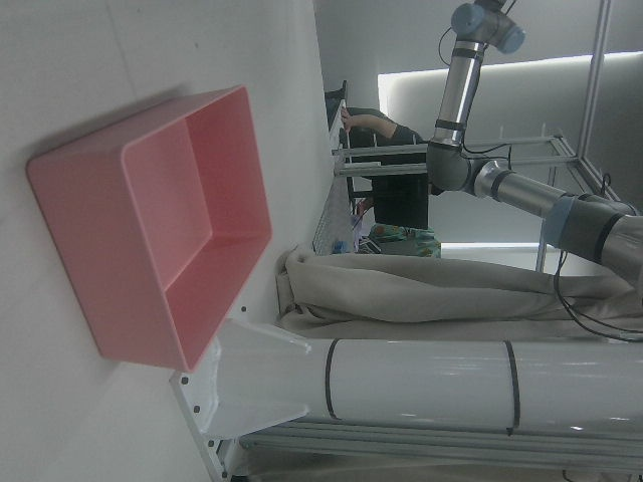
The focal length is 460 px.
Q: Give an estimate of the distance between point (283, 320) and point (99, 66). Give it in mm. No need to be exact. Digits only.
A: 712
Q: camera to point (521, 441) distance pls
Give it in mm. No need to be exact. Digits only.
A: 773
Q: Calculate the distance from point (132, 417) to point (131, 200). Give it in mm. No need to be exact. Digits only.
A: 291
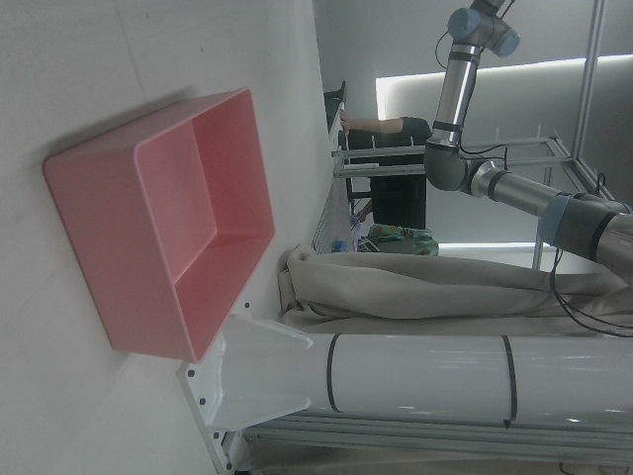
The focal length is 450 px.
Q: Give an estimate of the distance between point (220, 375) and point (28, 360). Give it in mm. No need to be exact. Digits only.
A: 371
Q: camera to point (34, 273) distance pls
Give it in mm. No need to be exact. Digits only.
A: 401
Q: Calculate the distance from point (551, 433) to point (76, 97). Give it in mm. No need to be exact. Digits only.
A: 851
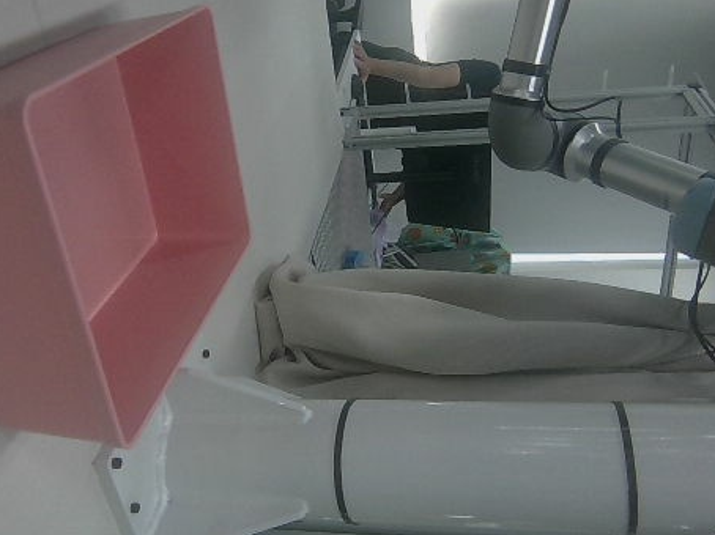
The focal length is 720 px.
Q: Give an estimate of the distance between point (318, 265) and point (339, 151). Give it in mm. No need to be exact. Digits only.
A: 387
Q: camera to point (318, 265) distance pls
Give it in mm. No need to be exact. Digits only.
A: 1556
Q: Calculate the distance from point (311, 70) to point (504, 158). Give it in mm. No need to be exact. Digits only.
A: 460
